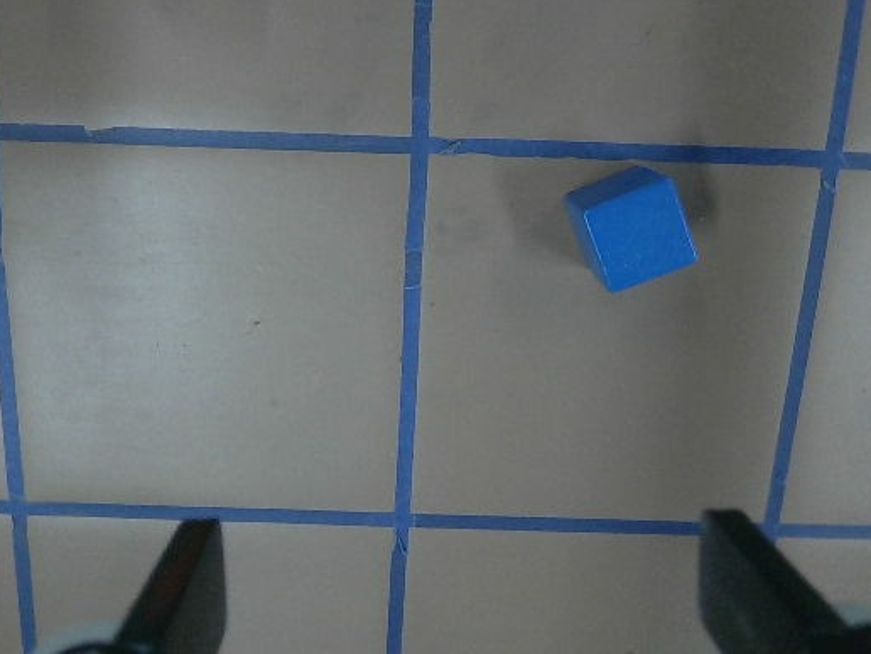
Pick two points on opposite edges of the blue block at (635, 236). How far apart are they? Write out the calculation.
True span ≈ 6.1 cm
Edges: (613, 177), (651, 278)
Span in the image = √((651 - 613)² + (278 - 177)²) = 108 px
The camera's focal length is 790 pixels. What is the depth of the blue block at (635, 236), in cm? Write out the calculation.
Depth = focal length × true span / span in the image = 790 × 6.1 / 108 = 44.6 cm
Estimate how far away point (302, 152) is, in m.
0.448
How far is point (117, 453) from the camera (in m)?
0.491
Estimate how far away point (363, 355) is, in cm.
47.7
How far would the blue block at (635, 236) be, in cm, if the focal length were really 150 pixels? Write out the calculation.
Depth = focal length × true span / span in the image = 150 × 6.1 / 108 = 8.5 cm
